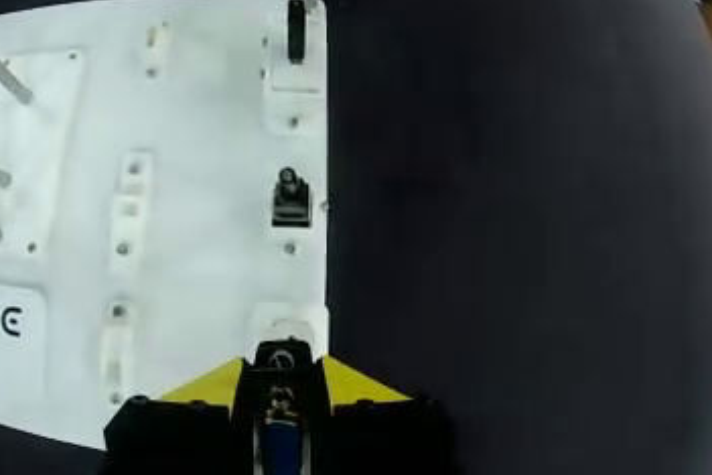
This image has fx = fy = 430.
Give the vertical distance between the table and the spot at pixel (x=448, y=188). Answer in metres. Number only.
0.000
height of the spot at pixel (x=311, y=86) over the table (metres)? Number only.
0.026
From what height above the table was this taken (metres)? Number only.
0.199
